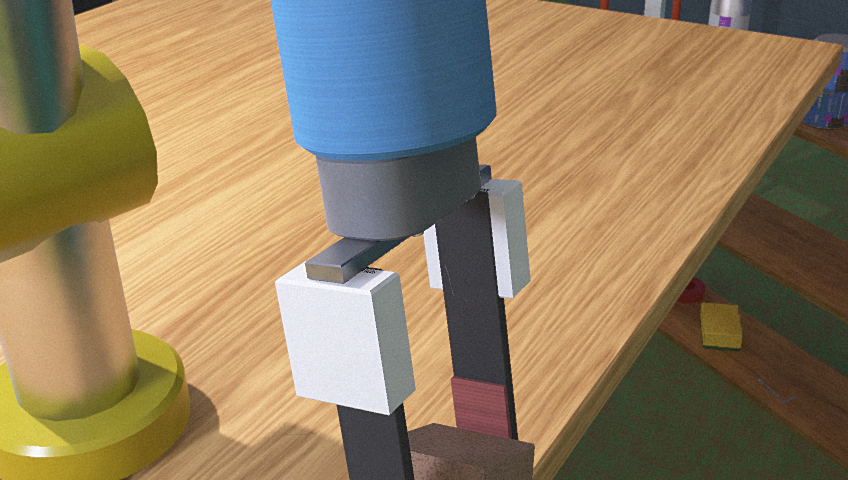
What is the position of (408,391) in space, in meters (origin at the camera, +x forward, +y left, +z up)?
(0.308, 0.005, -0.047)

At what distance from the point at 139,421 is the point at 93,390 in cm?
3.2

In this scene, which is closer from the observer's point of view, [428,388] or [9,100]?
[9,100]

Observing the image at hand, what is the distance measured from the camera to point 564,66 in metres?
1.178

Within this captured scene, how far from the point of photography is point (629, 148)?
38.44 inches

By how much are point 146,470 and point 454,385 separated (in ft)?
0.930

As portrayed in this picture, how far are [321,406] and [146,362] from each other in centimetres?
11.4

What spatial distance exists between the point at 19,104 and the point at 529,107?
66.6 centimetres

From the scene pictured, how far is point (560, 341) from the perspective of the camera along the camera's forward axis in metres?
0.702

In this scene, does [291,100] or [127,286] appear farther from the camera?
[127,286]

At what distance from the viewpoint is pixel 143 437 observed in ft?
1.924

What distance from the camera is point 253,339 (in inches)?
28.05

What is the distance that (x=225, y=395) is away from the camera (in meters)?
0.658

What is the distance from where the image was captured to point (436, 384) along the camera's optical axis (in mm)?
663

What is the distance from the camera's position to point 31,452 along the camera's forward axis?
1.857 feet

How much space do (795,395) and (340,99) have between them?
1.536 m

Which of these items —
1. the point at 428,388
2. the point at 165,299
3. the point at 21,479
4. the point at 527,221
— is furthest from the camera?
the point at 527,221

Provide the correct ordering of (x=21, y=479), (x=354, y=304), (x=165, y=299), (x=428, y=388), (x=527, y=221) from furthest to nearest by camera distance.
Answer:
(x=527, y=221)
(x=165, y=299)
(x=428, y=388)
(x=21, y=479)
(x=354, y=304)

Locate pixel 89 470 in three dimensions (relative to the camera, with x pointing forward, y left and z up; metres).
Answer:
(0.574, 0.192, -0.132)

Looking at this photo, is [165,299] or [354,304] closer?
[354,304]

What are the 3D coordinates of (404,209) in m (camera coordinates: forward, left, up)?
(0.302, 0.006, 0.009)

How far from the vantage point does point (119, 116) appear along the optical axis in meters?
0.527

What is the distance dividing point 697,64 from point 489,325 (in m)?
0.884
